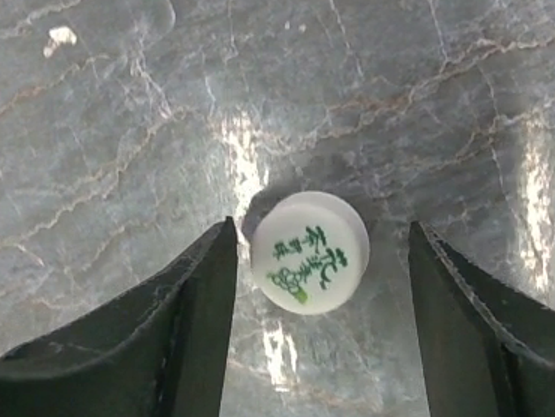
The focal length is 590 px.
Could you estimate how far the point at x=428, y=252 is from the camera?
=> 12.3 centimeters
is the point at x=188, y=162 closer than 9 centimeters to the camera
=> no
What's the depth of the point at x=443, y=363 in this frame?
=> 10.8 centimeters
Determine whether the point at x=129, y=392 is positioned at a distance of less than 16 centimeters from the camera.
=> yes
